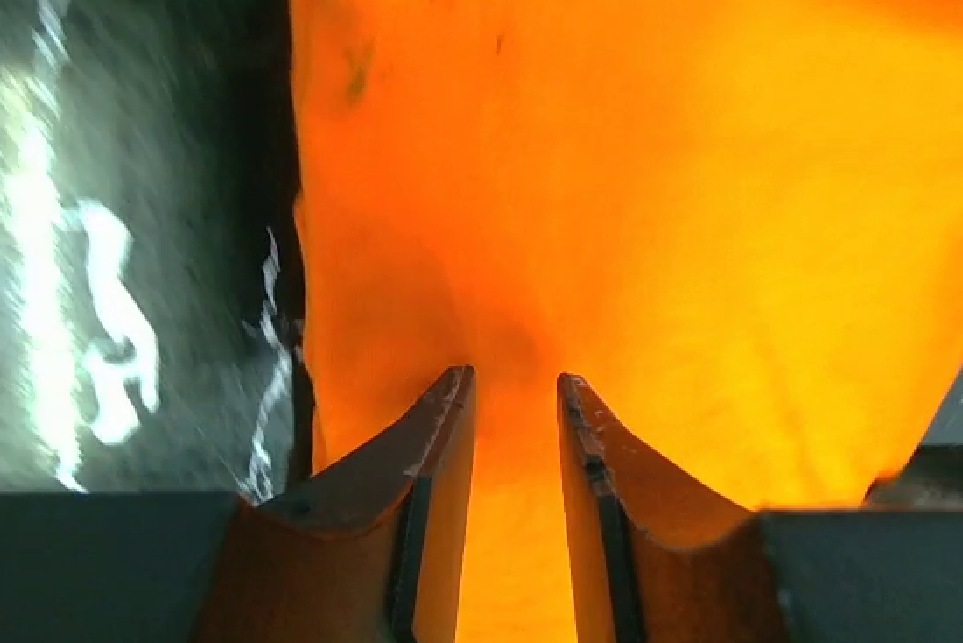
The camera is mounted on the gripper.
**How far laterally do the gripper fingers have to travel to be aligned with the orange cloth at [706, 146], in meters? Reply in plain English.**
Relative to the jaws, the side-to-side position of the orange cloth at [706, 146] is 0.047 m to the right.

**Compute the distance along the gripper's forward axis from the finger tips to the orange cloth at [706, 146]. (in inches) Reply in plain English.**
The gripper's remaining advance to be level with the orange cloth at [706, 146] is 2.3 in.

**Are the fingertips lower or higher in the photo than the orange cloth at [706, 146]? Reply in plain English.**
The fingertips are lower in the photo.

